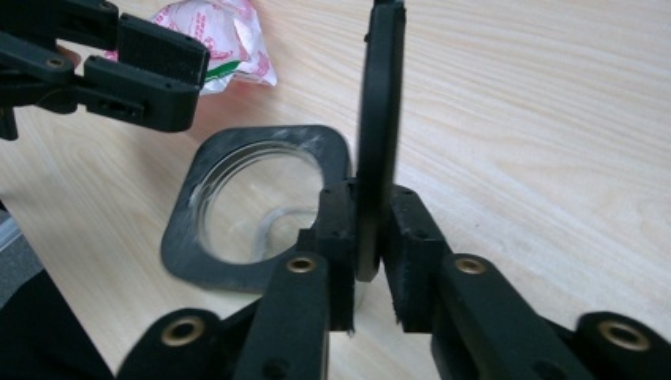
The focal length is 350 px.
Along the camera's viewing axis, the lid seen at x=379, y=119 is 6.2 centimeters out.
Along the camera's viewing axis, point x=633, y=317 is 16.5 centimeters out.
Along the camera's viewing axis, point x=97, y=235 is 25.2 centimeters out.
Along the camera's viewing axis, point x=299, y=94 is 28.2 centimeters out.
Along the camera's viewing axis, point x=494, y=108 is 23.9 centimeters out.
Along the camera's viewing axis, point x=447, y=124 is 24.0 centimeters out.
